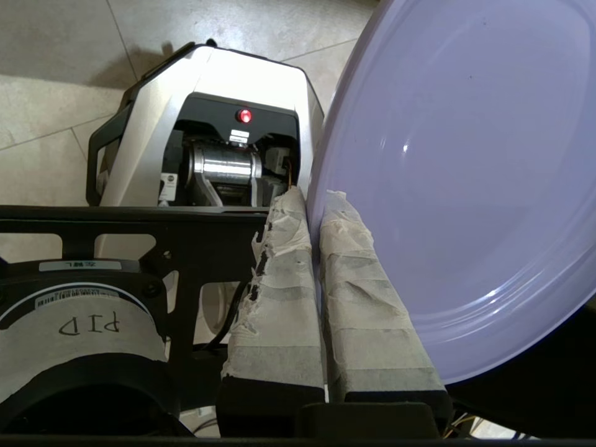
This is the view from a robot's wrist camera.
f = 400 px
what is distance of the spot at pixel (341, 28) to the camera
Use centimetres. 113.6 cm.
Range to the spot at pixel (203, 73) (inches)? 30.7 in.
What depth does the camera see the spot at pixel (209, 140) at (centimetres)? 88.0 cm.
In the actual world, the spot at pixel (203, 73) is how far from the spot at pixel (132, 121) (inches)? 6.5 in.
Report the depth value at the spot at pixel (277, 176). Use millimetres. 966 mm.
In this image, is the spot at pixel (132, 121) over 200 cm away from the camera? Nope.
